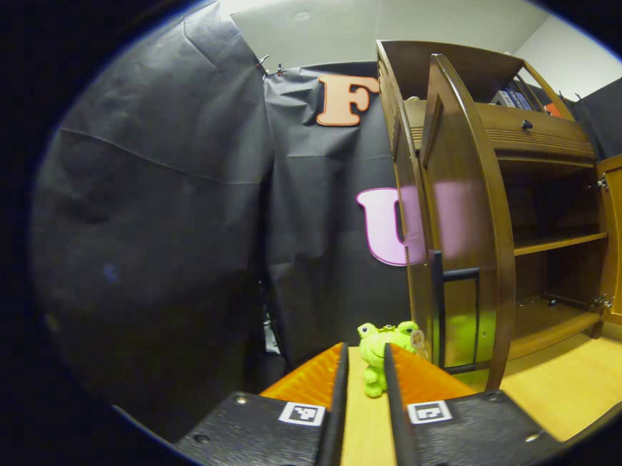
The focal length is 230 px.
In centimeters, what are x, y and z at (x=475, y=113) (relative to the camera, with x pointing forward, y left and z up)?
(10.5, -10.5, 9.7)

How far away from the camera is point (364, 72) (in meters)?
0.771

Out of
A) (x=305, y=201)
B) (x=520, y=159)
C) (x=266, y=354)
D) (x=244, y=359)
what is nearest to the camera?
(x=520, y=159)

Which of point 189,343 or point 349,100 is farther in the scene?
point 349,100

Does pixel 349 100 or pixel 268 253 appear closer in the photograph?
pixel 268 253

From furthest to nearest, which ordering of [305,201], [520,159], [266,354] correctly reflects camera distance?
[305,201], [266,354], [520,159]

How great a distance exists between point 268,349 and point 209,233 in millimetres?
421

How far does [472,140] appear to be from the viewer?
10.7 centimetres

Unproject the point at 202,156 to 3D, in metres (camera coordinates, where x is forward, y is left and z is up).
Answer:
(0.430, 0.243, 0.183)

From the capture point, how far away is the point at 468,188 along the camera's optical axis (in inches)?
5.27

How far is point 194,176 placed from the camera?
1.339 ft

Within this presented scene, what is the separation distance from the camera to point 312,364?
101mm

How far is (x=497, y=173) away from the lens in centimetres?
9.8

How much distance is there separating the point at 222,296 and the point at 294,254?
0.272 meters

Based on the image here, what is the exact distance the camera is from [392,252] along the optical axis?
27.62 inches

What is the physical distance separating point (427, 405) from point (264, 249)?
1.964 ft

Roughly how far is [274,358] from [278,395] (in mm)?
614

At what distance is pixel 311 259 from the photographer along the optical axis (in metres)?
0.673

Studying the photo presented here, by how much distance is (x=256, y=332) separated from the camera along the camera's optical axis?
53.1 centimetres

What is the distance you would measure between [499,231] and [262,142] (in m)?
0.659

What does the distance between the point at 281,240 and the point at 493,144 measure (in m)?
0.584

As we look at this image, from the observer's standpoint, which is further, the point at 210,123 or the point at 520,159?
the point at 210,123

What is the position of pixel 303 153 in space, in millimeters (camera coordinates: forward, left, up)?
(735, 35, 305)
